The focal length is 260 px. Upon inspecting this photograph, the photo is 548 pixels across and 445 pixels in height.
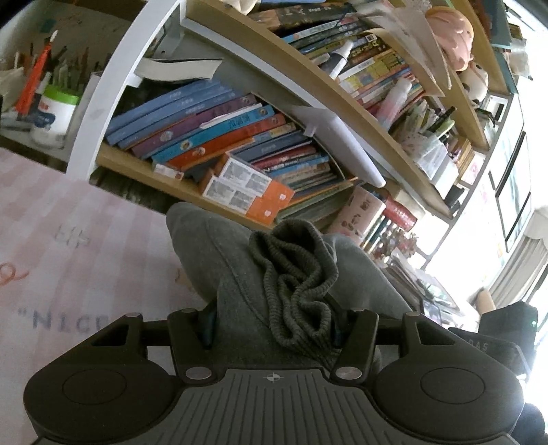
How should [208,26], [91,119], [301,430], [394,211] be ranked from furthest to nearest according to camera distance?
[394,211] → [208,26] → [91,119] → [301,430]

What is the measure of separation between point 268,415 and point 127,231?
11.32 inches

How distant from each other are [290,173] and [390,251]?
394 millimetres

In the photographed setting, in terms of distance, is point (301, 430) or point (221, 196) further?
point (221, 196)

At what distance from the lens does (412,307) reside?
0.522m

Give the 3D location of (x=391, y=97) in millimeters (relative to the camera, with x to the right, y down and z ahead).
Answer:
(260, -308, 461)

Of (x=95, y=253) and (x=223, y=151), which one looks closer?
(x=95, y=253)

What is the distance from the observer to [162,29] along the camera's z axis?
37.5 centimetres

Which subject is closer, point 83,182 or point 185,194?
point 83,182

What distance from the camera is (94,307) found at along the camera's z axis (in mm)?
159

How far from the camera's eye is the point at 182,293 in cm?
24.3

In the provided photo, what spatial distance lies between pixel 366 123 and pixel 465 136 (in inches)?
20.90

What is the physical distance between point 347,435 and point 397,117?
66.7 centimetres

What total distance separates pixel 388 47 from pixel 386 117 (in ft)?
0.609

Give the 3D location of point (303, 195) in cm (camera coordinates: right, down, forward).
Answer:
(6.1, -8.5, 53.3)

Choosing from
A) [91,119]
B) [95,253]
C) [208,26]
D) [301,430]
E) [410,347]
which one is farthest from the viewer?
[208,26]

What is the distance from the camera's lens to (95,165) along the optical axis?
30.8 cm

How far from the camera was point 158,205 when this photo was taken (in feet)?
1.354

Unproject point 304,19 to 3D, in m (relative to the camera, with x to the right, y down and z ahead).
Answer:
(0.056, -0.402, 0.343)

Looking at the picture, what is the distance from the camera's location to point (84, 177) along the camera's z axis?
291 mm

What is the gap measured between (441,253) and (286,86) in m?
0.708

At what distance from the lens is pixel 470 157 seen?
2.162 ft

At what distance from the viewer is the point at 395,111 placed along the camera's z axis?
1.539 feet
